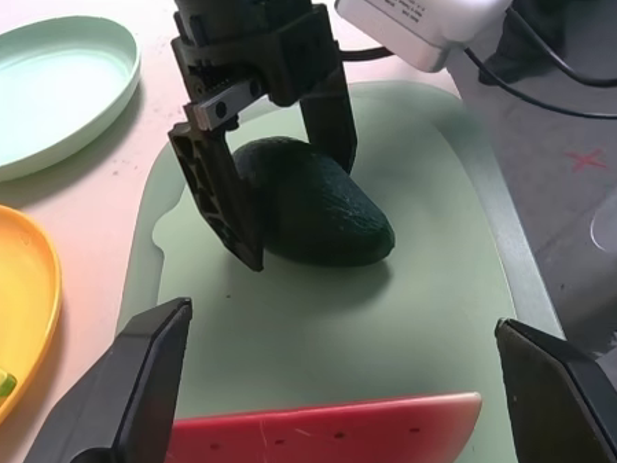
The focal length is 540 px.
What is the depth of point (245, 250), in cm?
24.5
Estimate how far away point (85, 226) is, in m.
0.322
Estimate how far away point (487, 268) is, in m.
0.237
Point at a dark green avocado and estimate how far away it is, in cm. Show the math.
Pixel: (320, 220)
Edges: (293, 139), (338, 265)
Apparent span = √((338 - 293)² + (265 - 139)²) = 134 px
Physical span ≈ 6.4 cm
Distance = focal length × physical span / apparent span = 540 × 6.4 / 134 = 25.8 cm
